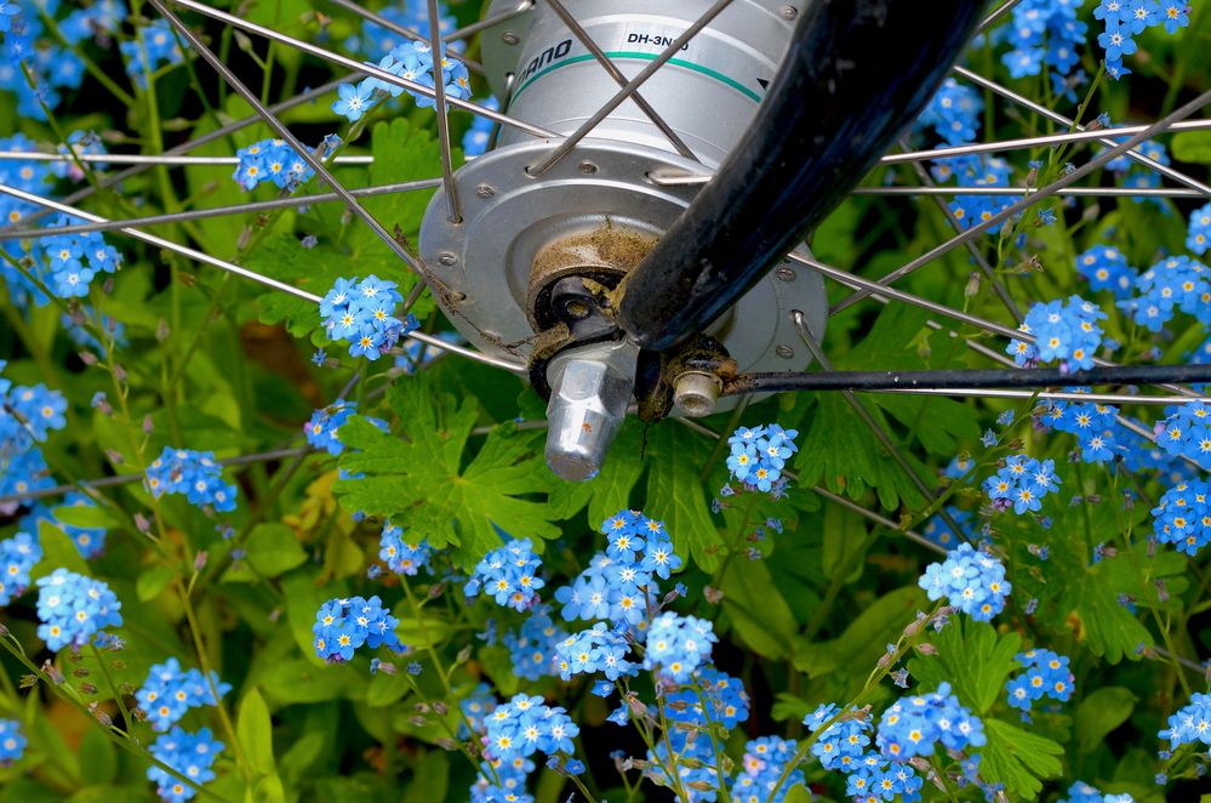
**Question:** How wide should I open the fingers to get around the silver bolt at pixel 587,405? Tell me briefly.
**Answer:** I'd put it at 1.7 cm.

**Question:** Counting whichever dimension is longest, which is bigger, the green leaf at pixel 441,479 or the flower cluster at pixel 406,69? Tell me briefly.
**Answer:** The green leaf is bigger.

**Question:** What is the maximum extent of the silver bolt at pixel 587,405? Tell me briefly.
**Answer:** Around 3.0 cm, longest side.

